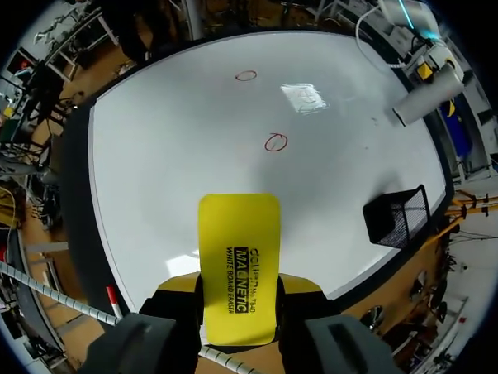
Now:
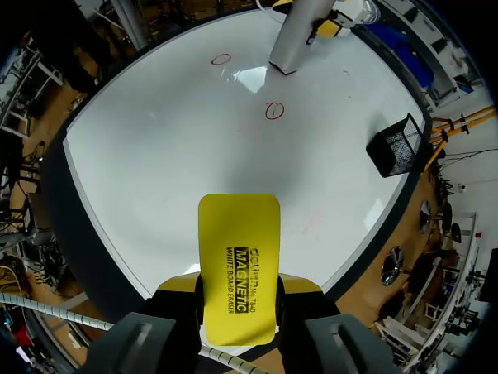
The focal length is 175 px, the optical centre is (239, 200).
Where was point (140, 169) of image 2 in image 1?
[140, 161]
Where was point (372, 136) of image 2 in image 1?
[376, 197]
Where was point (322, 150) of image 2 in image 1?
[311, 197]
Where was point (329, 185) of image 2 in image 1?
[304, 234]
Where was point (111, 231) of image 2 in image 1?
[103, 203]
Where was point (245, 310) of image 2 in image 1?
moved
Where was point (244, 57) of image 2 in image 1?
[269, 79]
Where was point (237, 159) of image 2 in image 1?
[221, 181]
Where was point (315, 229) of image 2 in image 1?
hidden
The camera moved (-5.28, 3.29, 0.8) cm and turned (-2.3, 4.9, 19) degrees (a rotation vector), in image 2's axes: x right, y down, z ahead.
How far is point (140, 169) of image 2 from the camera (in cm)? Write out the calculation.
Match in image 1: (140, 161)
Lens distortion: too large to triangulate
Depth by eye ≈ 23.0 cm
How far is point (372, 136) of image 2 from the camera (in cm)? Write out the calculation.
Match in image 1: (376, 197)
Lens distortion: too large to triangulate
Depth by eye ≈ 25.1 cm
